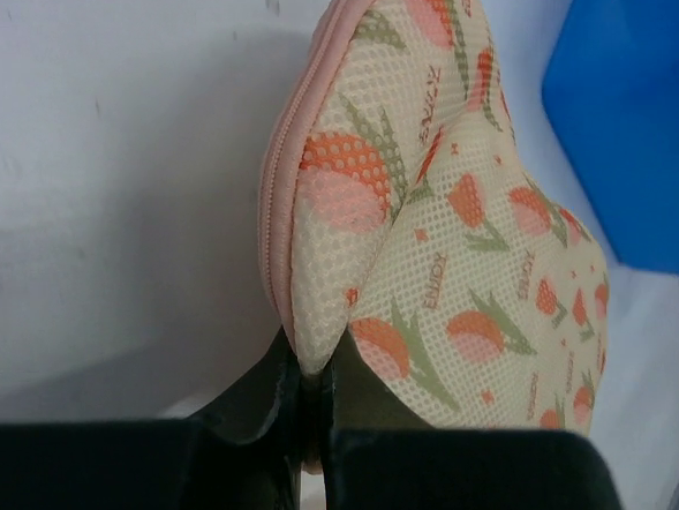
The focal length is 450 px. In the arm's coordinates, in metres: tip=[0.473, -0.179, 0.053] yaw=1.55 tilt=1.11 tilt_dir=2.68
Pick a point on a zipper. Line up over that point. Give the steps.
Zipper: pixel (274, 197)
Spot straight below the gripper: (251, 326)
Offset right in the image ≈ -0.035 m, after correcting for the viewing angle (in raw pixels, the point is right of the landing spot)
Offset up in the image ≈ 0.034 m
Image right, in the arm's axes = (cos(yaw), sin(yaw)) = (cos(1.55), sin(1.55)) = (0.021, 1.000)
Image up, in the arm's axes = (-sin(yaw), cos(yaw)) = (-1.000, 0.021)
Move = offset right × image right + offset up × image up = -0.035 × (0.021, 1.000) + 0.034 × (-1.000, 0.021) = (-0.035, -0.034) m
Target = tip + move = (0.473, -0.179) + (-0.035, -0.034) = (0.438, -0.213) m
Distance to move = √((-0.035)² + (-0.034)²) = 0.049 m
Lined up before the move (within 0.02 m)? 0.049 ≥ 0.02, so no
